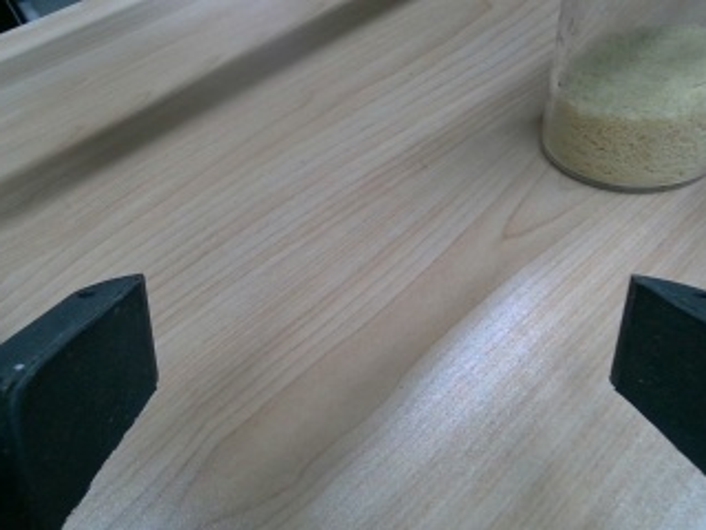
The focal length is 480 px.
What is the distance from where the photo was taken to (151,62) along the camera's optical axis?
0.973 feet

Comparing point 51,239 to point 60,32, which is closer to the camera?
point 51,239

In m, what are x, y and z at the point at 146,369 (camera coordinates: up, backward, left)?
(-0.017, -0.078, 0.034)

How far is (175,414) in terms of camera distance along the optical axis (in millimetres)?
132

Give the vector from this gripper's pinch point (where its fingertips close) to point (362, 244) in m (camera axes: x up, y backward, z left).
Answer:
(0.015, -0.051, 0.002)

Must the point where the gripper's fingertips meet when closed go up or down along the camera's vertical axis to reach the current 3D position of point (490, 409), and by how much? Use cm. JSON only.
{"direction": "down", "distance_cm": 2.8}

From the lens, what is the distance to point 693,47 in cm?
13.0

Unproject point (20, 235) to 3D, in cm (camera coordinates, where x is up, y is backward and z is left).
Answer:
(1.3, -19.8, 14.2)

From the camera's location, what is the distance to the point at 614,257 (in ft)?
0.478

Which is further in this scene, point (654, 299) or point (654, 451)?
point (654, 451)

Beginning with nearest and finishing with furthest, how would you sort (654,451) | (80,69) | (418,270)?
(654,451), (418,270), (80,69)

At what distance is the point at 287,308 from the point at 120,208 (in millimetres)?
99

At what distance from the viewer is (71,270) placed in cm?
17.8

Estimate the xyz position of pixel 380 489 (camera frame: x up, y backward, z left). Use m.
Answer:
(-0.052, -0.111, -0.006)

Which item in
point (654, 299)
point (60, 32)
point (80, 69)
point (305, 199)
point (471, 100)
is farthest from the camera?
point (60, 32)

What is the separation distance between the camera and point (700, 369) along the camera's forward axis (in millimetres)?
73

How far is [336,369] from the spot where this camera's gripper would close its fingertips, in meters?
0.031

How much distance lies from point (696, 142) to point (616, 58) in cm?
3.7

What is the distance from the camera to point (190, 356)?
0.144 meters

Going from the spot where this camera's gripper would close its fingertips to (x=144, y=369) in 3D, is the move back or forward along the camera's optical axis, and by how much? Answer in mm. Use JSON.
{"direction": "back", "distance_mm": 36}

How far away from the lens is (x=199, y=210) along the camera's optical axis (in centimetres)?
19.0

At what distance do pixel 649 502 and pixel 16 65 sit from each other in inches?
16.81

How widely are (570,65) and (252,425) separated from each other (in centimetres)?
14.4

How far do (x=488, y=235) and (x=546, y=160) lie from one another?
0.146ft

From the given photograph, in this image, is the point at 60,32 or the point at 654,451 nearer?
the point at 654,451

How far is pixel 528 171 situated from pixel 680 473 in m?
0.107

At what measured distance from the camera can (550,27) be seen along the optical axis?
24.8 centimetres
